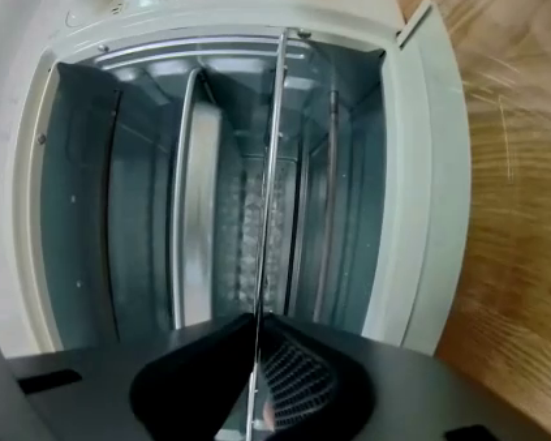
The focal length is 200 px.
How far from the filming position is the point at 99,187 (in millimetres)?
128

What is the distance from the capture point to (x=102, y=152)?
0.411 feet

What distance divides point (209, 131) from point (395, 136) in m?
0.107

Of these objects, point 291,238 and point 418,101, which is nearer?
point 418,101

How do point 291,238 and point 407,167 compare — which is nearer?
point 407,167

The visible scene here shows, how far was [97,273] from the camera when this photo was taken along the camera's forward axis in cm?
12.9

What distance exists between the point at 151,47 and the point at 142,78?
0.054 meters

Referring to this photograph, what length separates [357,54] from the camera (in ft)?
0.286

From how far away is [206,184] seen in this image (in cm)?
11.4

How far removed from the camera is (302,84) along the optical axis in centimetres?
12.2

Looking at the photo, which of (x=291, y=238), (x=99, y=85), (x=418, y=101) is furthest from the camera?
(x=291, y=238)

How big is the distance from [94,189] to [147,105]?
0.089 metres

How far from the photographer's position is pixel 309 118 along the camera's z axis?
17.3cm

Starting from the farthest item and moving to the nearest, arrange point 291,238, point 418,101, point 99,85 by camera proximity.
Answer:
point 291,238 > point 99,85 > point 418,101

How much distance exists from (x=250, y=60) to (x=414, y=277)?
0.542ft

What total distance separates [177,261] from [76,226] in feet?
0.312

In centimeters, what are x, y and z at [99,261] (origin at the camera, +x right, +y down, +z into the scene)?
(-15.1, 3.6, 13.2)

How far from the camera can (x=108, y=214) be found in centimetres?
14.0

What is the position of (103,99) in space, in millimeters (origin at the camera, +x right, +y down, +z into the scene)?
(-135, -97, 109)

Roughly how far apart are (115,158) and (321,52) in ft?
0.609

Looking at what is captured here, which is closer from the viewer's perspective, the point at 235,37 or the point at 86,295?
the point at 235,37

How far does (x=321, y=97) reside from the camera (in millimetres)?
137

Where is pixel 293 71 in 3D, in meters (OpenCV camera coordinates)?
(0.015, -0.107, 0.122)
